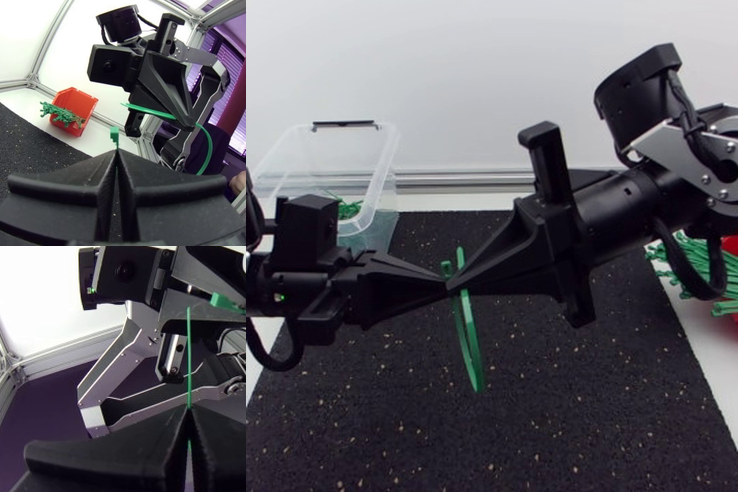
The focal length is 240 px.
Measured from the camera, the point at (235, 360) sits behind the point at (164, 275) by 9.8 in.
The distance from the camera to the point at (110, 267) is 6.7 in.
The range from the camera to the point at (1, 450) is 28.8 in.
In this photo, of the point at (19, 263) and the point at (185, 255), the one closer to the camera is the point at (185, 255).
